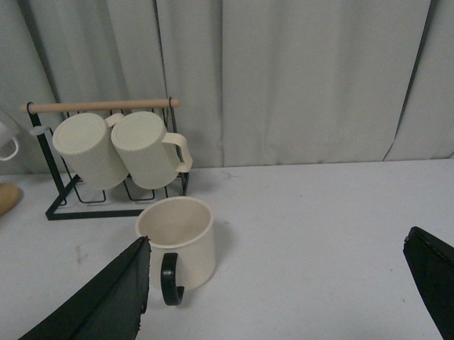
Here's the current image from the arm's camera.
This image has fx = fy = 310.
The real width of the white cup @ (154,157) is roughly 8.8 cm.
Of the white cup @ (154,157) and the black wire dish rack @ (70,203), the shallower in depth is the white cup.
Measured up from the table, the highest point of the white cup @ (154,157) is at 17.1 cm.
